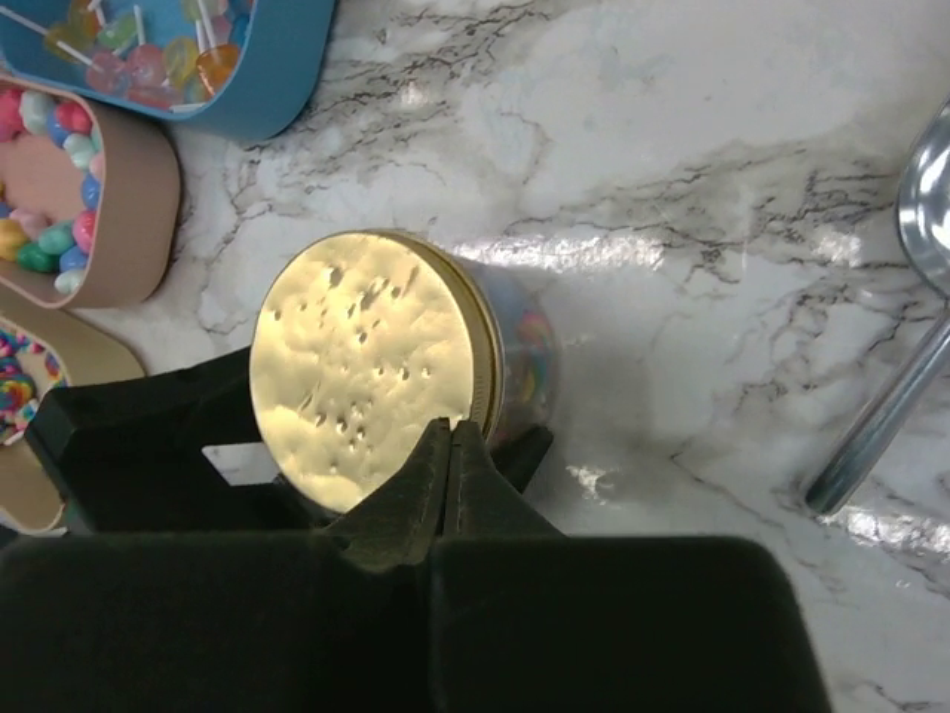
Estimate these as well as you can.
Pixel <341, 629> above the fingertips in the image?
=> Nope.
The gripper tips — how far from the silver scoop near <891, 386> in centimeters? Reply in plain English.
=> The silver scoop near <891, 386> sits 11.1 cm from the gripper's fingertips.
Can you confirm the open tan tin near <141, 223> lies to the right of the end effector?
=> Nope
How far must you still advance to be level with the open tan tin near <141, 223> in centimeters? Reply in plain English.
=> The forward distance from the fingertips along the tool axis to the open tan tin near <141, 223> is 14.6 cm.
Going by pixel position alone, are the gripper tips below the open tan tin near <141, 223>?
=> Yep.
